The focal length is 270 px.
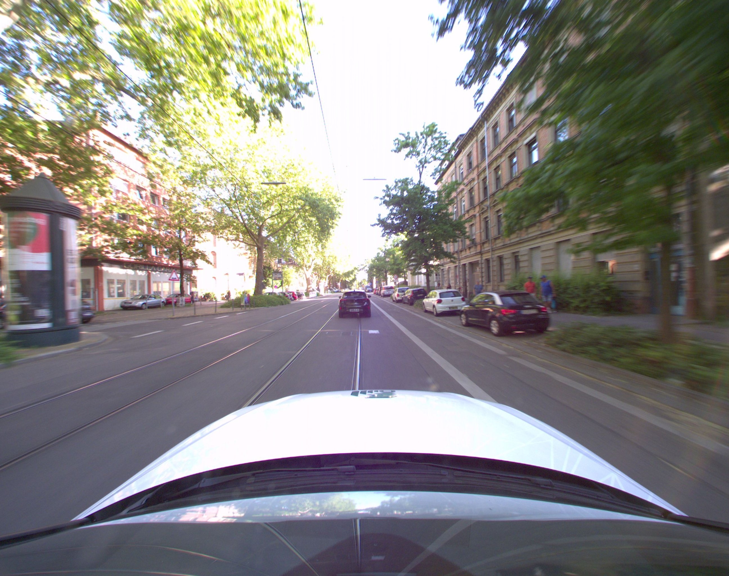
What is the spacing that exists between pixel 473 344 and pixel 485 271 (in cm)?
1748

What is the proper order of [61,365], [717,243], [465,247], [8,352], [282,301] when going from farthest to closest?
[282,301] → [465,247] → [717,243] → [8,352] → [61,365]

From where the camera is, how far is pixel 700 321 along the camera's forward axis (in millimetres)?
8375

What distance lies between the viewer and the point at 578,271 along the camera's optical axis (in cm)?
1274

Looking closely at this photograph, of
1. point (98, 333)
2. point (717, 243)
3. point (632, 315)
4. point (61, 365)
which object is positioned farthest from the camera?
point (98, 333)

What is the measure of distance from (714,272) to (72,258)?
2036 centimetres

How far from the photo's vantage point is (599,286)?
1085 centimetres

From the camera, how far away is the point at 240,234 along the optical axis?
29.6 meters

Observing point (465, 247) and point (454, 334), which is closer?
point (454, 334)

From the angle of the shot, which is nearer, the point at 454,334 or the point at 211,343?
the point at 211,343

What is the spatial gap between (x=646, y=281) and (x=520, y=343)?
7.45 metres

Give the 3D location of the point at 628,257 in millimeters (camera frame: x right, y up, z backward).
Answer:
(10418, 1155, -10983)

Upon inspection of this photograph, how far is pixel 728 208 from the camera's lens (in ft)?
28.1

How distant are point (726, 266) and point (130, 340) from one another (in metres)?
19.7

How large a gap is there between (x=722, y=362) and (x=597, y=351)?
1582 millimetres

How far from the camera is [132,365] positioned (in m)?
5.87

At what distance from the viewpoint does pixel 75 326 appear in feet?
28.8

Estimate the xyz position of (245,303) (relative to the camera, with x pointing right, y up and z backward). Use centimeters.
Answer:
(-987, -130, -2170)

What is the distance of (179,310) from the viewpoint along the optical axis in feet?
75.4

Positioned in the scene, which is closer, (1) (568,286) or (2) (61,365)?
(2) (61,365)

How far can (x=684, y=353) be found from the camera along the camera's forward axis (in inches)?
178

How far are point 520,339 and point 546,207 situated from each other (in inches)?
145

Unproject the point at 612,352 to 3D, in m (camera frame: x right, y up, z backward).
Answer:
(4.66, -1.25, -5.23)
